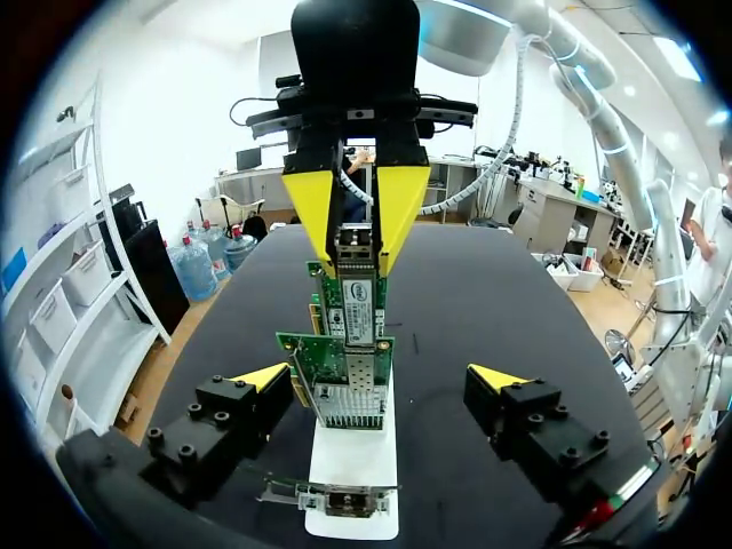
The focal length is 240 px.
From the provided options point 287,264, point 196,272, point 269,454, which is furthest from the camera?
point 196,272

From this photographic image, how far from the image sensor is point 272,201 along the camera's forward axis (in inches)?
115.77

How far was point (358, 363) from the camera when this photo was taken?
5.26 inches

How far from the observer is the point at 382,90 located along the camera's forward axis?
0.120 metres

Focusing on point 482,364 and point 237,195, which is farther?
point 237,195

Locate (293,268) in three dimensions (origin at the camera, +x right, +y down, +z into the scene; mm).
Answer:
(-166, -23, 455)

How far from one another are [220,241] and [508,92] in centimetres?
350.8

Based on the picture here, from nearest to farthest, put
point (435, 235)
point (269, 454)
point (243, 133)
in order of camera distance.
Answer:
1. point (269, 454)
2. point (435, 235)
3. point (243, 133)

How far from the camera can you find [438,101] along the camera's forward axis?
129 millimetres

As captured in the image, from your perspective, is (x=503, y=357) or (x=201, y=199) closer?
(x=503, y=357)

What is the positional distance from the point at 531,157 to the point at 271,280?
7.071 ft

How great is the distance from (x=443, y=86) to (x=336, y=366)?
3.153 m

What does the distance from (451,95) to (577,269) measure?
2.336 m

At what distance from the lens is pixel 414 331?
0.327m

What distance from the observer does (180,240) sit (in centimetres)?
168.1

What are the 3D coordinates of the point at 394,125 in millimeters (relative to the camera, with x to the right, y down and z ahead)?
(10, -95, 126)

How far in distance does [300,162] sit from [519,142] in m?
3.228

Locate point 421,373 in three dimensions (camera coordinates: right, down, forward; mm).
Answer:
(53, 112, 269)

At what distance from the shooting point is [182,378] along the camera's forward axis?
0.751 ft

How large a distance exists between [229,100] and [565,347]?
355.6 cm

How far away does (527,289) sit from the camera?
0.402 metres

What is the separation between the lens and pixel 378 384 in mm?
147
